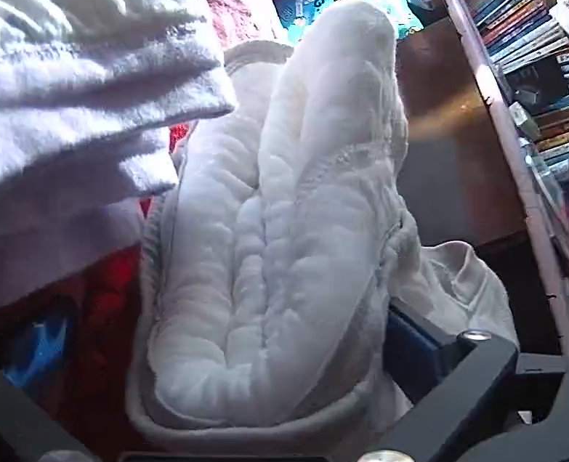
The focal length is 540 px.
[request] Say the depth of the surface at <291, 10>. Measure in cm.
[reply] The estimated depth of the surface at <291, 10> from the camera is 134.6 cm.
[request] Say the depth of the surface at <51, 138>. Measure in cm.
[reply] The estimated depth of the surface at <51, 138> from the camera is 10.0 cm.
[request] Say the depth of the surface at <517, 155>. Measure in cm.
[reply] The estimated depth of the surface at <517, 155> from the camera is 77.6 cm.
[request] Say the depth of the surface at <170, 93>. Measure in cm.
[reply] The estimated depth of the surface at <170, 93> from the camera is 13.1 cm.
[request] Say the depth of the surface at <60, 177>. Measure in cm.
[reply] The estimated depth of the surface at <60, 177> from the camera is 11.2 cm.
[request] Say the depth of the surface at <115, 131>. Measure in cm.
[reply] The estimated depth of the surface at <115, 131> from the camera is 11.5 cm.
